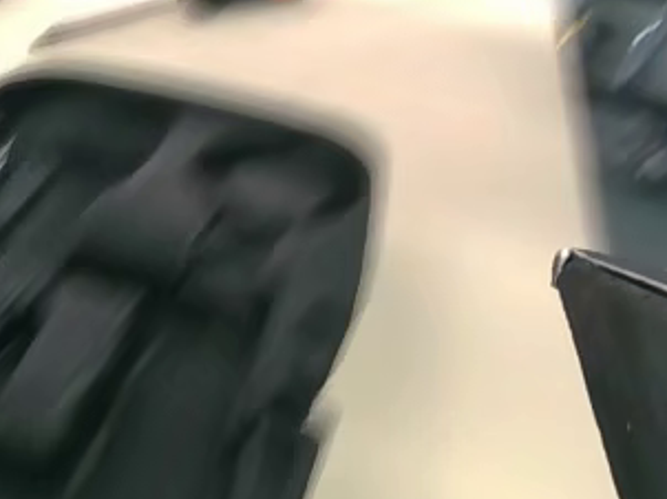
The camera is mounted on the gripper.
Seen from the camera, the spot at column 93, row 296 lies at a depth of 213 mm.
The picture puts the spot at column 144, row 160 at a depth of 280 mm.
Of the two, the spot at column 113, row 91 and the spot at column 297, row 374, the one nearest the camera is the spot at column 297, row 374.
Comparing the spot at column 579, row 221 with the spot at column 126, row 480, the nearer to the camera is the spot at column 126, row 480.
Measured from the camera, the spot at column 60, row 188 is 254 mm away.
